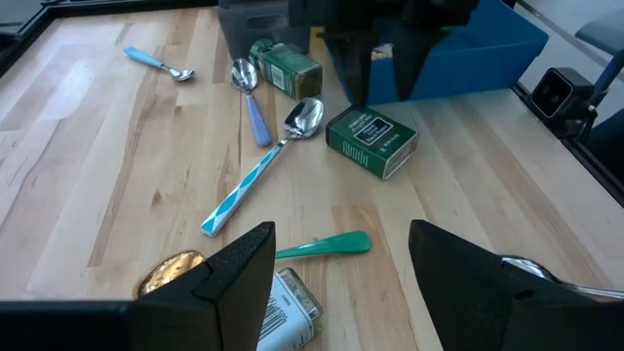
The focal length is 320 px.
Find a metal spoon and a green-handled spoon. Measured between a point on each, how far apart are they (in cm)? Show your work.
Metal spoon: at (302, 122), depth ≈ 36.5 cm
Green-handled spoon: at (349, 243), depth ≈ 27.2 cm
Offset across the image ≈ 12.8 cm
Depth offset = 36.5 - 27.2 = 9.3 cm
Total distance = √(offset across the image² + depth offset²) = √(12.8² + 9.3²) = 15.8 cm
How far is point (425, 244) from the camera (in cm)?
9.3
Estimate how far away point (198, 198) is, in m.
0.316
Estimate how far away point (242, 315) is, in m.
0.072
